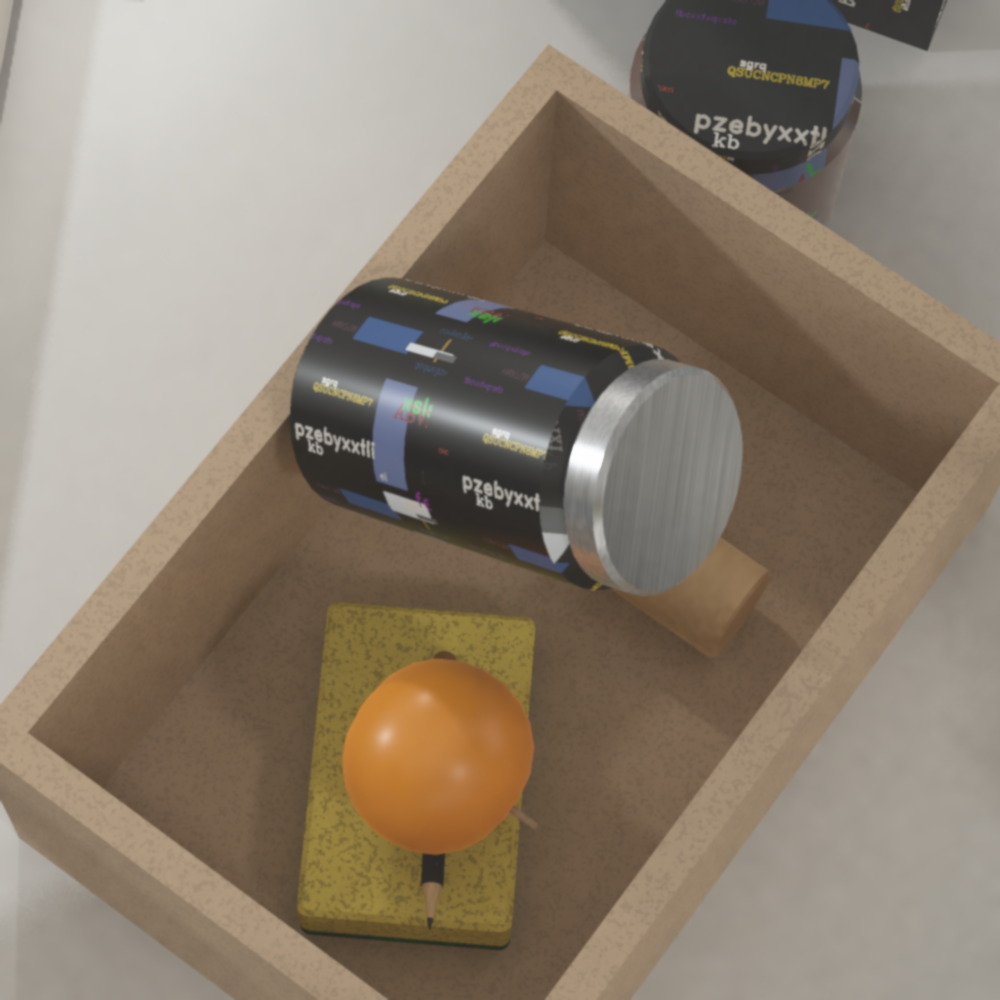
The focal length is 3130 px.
How far from the camera would you say the jar at pixel (516, 436) is?
[a] 511 mm
[b] 924 mm
[c] 1670 mm
Answer:
b
How far from the camera would you say pixel (943, 627) is?
[a] 655 mm
[b] 1102 mm
[c] 3116 mm
[d] 1853 mm
Answer:
b
How far from the camera would you say pixel (346, 895) is?
[a] 612 mm
[b] 1030 mm
Answer:
b
How far from the camera would you say pixel (426, 418) is?
[a] 658 mm
[b] 946 mm
Answer:
b
How far from the camera would you say pixel (192, 99) is?
[a] 5613 mm
[b] 2561 mm
[c] 1168 mm
Answer:
c
How far from the camera would you say pixel (168, 858) is?
[a] 466 mm
[b] 1916 mm
[c] 945 mm
[d] 3884 mm
Answer:
c
